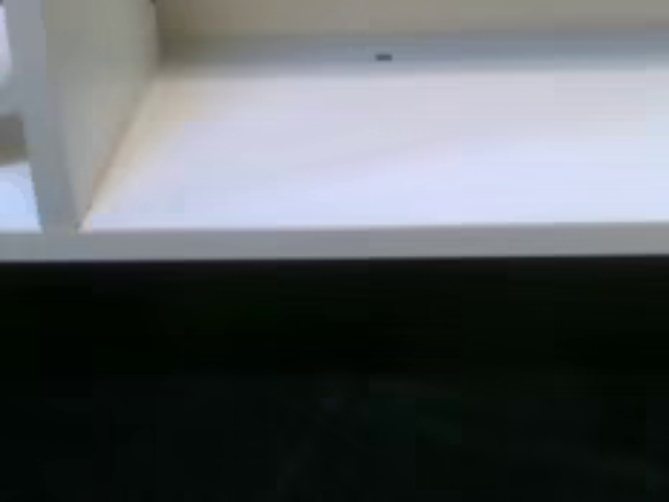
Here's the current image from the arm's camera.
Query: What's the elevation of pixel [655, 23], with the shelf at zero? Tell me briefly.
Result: Its height is 0 millimeters.
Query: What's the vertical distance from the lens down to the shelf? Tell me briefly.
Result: It's 159 millimeters up.
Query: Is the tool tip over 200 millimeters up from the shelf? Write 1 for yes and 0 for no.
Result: 0
